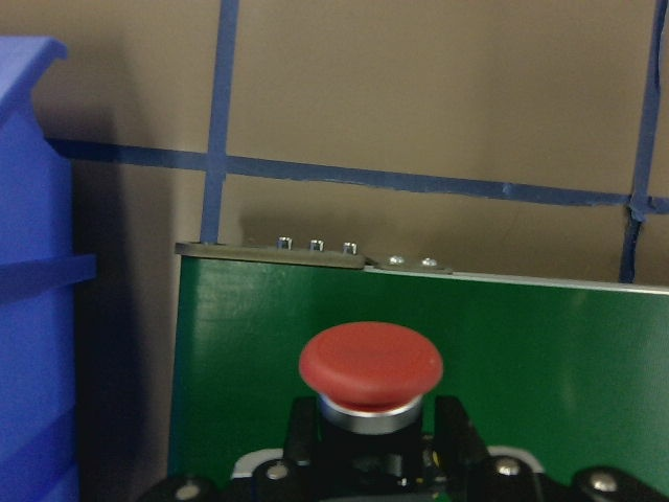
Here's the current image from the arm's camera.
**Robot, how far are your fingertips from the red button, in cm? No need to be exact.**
3 cm

